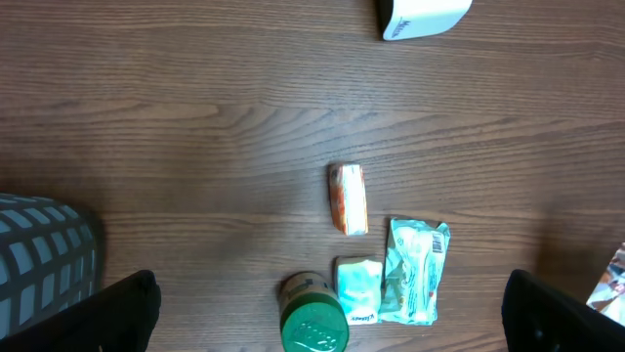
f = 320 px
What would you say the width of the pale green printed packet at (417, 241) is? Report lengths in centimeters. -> 6.4
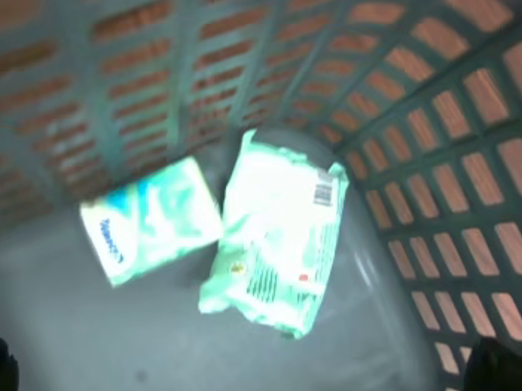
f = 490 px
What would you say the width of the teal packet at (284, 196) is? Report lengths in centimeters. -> 7.3
